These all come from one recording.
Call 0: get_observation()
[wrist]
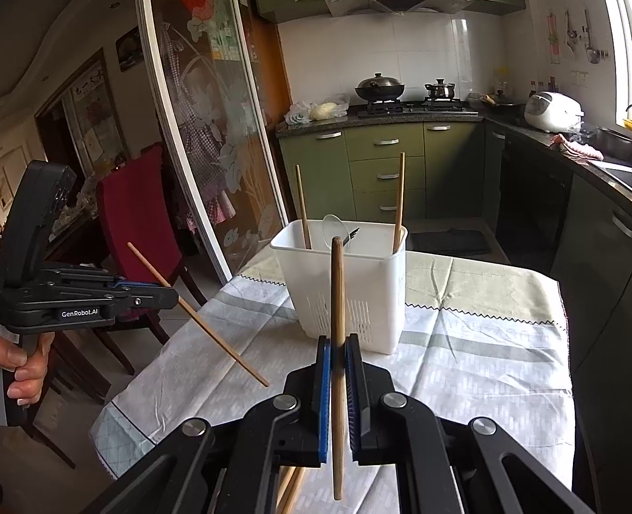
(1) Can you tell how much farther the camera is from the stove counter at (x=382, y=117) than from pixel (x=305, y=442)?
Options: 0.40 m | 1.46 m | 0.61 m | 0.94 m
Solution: 1.46 m
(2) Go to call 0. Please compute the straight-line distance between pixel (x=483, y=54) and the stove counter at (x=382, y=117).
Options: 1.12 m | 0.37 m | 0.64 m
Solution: 1.12 m
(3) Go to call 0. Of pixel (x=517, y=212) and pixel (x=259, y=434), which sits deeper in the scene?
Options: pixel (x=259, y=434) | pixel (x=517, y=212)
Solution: pixel (x=517, y=212)
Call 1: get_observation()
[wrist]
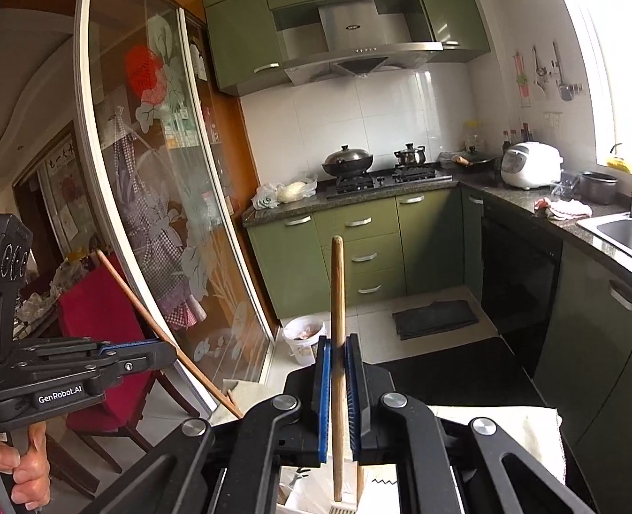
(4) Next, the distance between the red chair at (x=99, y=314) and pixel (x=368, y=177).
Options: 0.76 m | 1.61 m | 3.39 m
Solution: 1.61 m
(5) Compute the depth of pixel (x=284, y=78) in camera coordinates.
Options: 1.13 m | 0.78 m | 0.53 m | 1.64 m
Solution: 1.64 m
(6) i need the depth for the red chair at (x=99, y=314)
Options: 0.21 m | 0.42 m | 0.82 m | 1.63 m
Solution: 0.82 m
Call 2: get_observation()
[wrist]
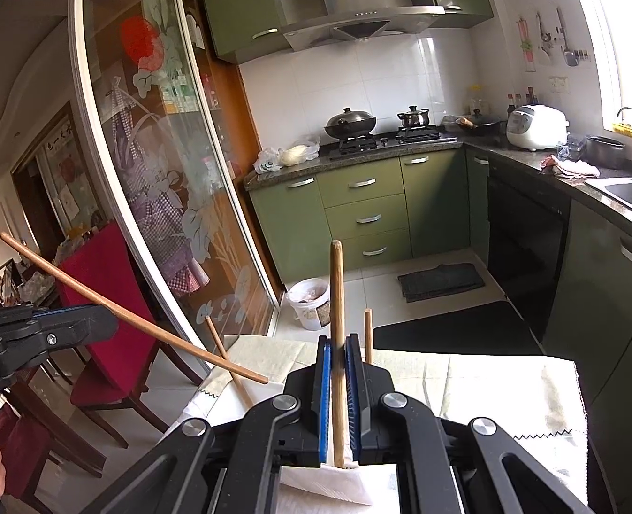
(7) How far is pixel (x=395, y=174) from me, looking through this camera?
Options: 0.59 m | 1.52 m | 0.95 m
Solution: 1.52 m
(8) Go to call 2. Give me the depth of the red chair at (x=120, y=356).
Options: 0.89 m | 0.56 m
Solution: 0.89 m
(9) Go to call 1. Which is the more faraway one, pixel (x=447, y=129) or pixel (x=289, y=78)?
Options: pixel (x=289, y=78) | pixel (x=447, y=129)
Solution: pixel (x=447, y=129)
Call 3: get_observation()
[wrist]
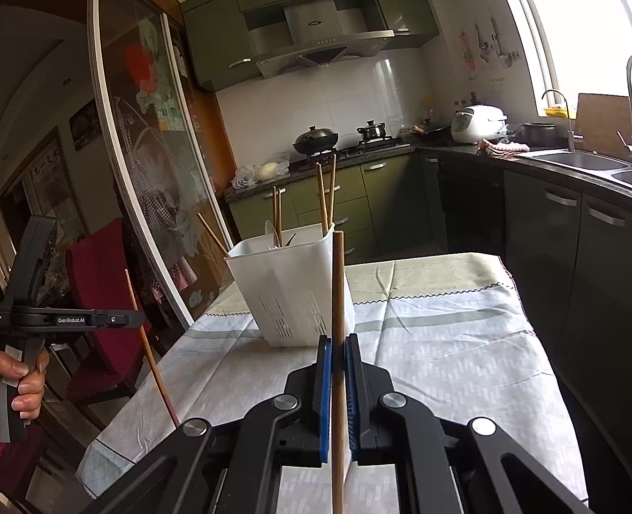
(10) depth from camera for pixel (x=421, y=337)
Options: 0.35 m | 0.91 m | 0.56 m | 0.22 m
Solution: 0.35 m
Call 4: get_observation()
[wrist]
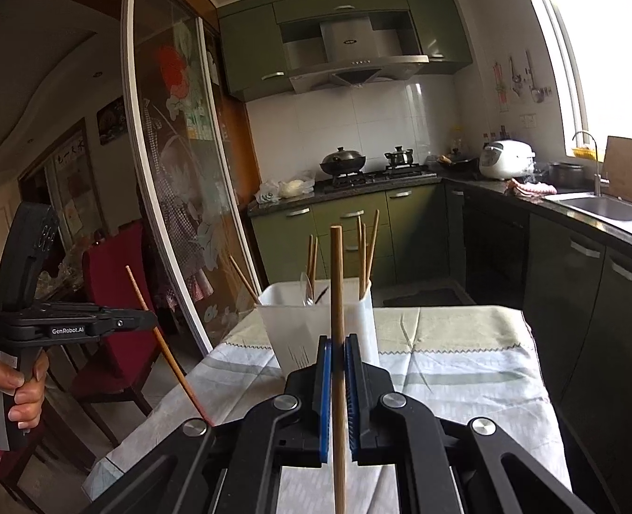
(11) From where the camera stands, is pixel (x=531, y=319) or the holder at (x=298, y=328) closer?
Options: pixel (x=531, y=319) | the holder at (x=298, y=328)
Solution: the holder at (x=298, y=328)
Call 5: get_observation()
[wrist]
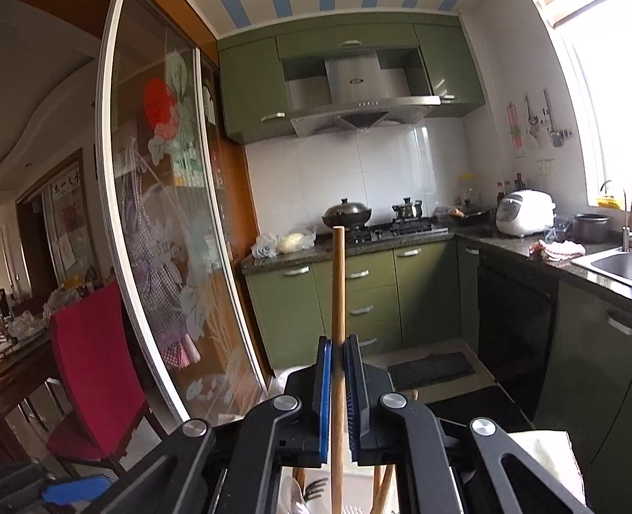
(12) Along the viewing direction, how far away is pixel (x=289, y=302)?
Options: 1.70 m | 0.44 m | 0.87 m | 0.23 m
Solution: 1.70 m
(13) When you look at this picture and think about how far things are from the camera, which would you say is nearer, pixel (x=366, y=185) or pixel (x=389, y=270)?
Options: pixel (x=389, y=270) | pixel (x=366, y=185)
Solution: pixel (x=389, y=270)
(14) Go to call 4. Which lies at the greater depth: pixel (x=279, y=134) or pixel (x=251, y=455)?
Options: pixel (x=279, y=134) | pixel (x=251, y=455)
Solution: pixel (x=279, y=134)
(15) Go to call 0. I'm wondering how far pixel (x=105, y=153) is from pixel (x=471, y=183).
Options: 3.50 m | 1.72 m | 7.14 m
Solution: 3.50 m
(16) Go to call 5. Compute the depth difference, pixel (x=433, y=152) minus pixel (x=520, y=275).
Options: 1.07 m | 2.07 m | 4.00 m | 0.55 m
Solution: 1.07 m
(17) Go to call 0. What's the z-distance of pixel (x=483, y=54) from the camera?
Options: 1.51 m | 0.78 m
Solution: 1.51 m
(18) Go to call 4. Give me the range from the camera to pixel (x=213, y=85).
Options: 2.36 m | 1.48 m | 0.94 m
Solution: 1.48 m
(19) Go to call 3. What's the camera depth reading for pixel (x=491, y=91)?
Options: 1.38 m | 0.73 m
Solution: 1.38 m
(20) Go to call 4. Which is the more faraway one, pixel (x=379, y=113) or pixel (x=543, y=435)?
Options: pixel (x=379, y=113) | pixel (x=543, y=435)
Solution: pixel (x=379, y=113)
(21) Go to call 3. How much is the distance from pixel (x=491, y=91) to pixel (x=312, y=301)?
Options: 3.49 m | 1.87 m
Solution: 1.87 m
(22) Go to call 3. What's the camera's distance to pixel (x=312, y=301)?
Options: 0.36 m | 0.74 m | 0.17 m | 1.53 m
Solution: 0.36 m
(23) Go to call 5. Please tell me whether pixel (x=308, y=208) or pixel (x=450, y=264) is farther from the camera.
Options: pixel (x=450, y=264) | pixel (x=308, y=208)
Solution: pixel (x=308, y=208)
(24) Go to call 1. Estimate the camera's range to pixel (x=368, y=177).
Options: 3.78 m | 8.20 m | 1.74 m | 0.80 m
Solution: 1.74 m
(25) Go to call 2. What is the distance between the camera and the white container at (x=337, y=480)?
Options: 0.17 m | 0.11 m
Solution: 0.17 m
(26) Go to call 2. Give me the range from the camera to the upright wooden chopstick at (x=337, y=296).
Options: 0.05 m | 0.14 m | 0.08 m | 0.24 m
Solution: 0.14 m
